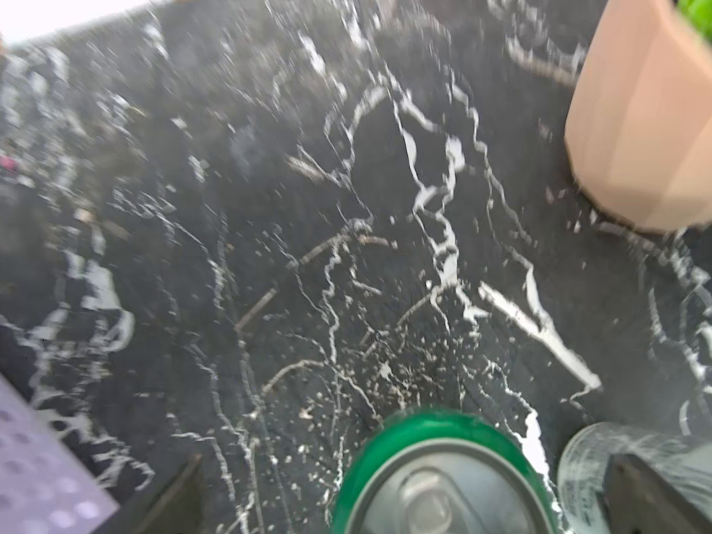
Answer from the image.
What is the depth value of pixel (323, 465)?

Approx. 22.1 centimeters.

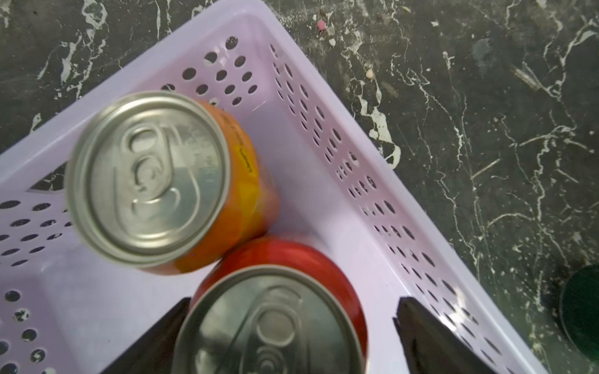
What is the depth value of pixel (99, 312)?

Approx. 18.1 centimeters.

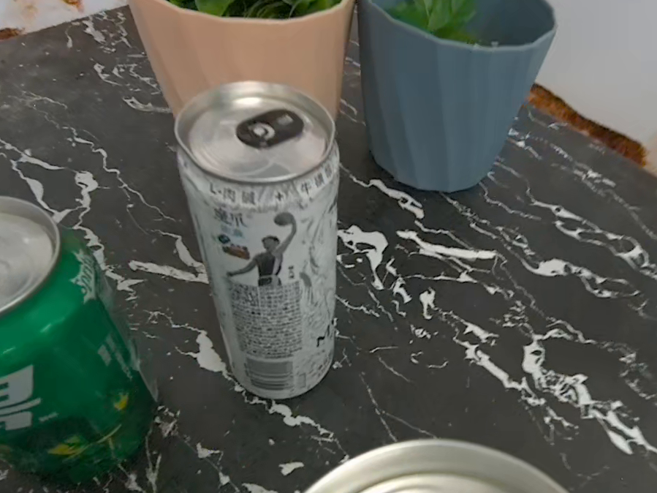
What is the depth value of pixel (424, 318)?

Approx. 31.2 centimeters.

